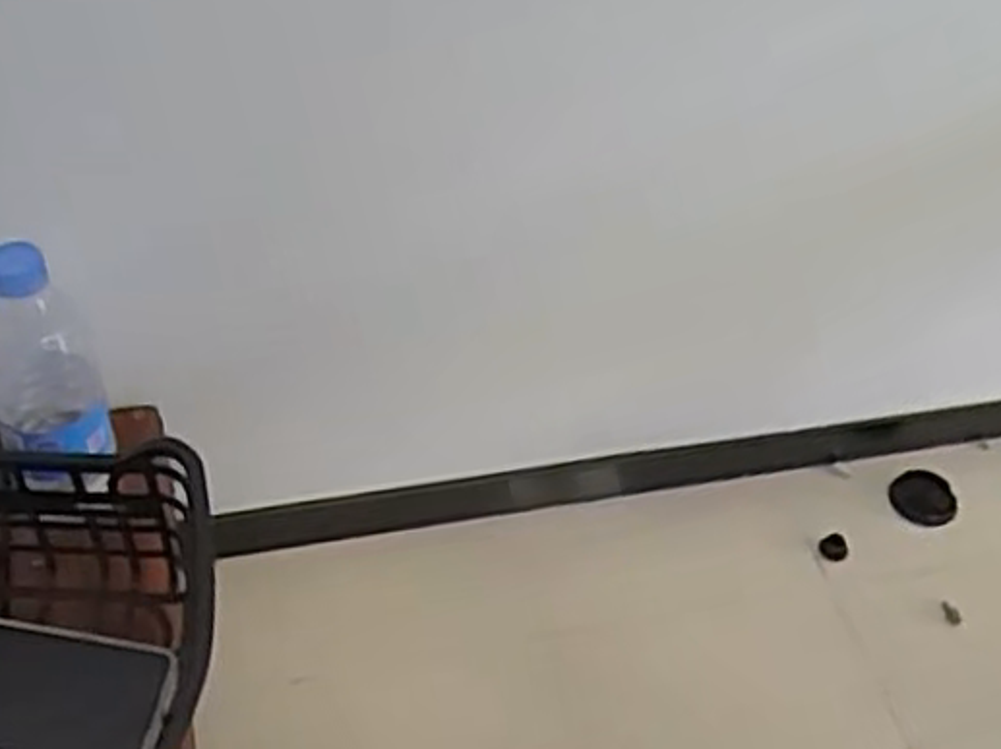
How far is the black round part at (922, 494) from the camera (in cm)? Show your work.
Edge pixels: (887, 498), (957, 498)
Actual size: about 5.9 cm
Size in pixels = 957 - 887 = 70 px
Focal length: about 1300 px
Distance from the camera = focal length * actual size / size in pixels = 1300 * 5.9 / 70 = 109.6 cm
